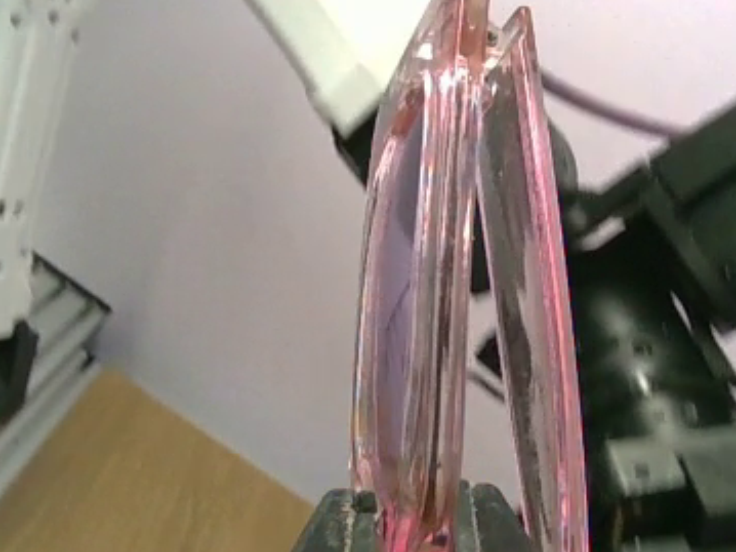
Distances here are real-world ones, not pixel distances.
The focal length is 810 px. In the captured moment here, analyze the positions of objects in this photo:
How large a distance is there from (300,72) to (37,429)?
0.420 m

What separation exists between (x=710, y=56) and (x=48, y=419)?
1.948 ft

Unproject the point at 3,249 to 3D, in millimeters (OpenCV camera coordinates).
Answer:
(-174, -13, 390)

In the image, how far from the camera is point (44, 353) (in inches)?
25.88

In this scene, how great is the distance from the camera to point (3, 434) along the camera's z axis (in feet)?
1.879

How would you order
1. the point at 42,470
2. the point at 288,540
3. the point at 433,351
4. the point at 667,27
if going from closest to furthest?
the point at 433,351, the point at 42,470, the point at 667,27, the point at 288,540

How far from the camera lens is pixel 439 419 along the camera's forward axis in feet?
0.291

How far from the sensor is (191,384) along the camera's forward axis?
2.500 ft

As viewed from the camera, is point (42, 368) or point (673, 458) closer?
point (673, 458)

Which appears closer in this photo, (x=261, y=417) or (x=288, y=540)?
(x=288, y=540)

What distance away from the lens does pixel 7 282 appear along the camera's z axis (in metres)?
0.400

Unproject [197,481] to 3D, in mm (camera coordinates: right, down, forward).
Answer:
(-138, 167, 665)

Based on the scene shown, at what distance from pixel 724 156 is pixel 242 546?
517 mm

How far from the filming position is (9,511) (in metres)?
0.528

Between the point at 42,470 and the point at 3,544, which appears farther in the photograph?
the point at 42,470

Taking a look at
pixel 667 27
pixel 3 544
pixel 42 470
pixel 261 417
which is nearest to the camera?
pixel 3 544

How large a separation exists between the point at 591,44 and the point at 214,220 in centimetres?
35.2

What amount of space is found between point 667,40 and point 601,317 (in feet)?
1.542

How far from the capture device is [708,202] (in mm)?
244

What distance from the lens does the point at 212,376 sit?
757 millimetres

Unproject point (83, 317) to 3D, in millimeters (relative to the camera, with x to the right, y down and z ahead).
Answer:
(-253, 36, 726)

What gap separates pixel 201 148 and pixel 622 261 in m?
0.483

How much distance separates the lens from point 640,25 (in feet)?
2.083
